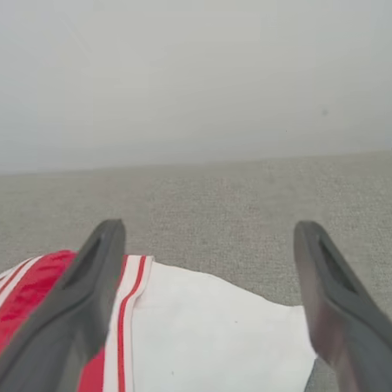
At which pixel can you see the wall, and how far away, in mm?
(39,0), 500 mm

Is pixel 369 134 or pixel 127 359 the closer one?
pixel 127 359

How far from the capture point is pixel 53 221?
0.370 meters

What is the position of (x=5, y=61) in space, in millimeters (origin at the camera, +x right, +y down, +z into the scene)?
(-245, -174, 547)

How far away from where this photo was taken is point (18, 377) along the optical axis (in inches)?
2.74

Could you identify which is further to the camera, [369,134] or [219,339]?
[369,134]

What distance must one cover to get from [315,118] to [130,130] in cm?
25.7

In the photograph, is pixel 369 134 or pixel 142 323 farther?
pixel 369 134

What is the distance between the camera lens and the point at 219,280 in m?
0.281

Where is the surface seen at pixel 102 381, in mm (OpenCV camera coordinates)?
(-50, 100, 243)

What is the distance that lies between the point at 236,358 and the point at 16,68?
47.3 centimetres

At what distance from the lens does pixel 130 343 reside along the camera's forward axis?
258mm

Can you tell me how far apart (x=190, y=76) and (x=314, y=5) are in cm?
17.3

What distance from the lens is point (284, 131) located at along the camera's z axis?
59.4cm

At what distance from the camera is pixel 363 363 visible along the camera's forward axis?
2.92 inches

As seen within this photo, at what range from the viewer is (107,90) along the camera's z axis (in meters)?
0.568

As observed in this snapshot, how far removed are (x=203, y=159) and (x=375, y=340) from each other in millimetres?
552

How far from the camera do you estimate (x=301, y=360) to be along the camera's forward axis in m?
0.237
